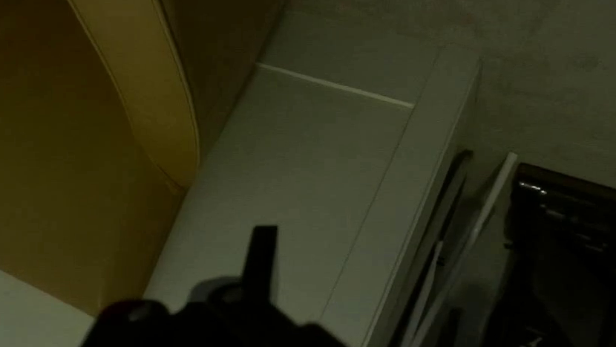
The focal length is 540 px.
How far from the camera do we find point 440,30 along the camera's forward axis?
49.40 inches

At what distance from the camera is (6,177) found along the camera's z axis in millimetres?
1061

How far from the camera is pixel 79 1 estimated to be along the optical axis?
559 millimetres

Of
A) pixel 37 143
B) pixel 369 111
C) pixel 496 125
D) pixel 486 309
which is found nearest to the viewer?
pixel 37 143

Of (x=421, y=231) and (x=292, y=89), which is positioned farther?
(x=292, y=89)

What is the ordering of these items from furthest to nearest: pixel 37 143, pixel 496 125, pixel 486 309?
pixel 486 309 > pixel 496 125 > pixel 37 143

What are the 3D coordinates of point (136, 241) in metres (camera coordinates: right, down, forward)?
(-0.337, 0.133, 1.065)

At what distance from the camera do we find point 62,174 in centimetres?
105.2

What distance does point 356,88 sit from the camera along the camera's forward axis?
130.0 centimetres

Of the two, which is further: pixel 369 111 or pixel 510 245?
pixel 510 245

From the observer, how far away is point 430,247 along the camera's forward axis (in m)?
1.506

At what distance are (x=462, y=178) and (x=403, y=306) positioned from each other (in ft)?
1.694

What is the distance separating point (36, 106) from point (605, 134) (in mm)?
1276

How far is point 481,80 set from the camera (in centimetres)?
134.3

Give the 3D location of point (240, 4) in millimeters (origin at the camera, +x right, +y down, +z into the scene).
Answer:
(-89, -224, 727)

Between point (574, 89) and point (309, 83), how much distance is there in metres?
0.607

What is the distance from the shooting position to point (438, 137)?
3.988 feet

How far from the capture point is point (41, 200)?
3.454 ft

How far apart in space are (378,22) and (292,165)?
41.3 cm

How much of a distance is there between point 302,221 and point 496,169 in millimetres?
750

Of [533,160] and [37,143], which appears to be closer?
[37,143]

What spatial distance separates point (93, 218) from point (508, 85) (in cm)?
98.3

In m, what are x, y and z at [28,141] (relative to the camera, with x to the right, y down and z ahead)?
(-0.546, -0.062, 1.062)
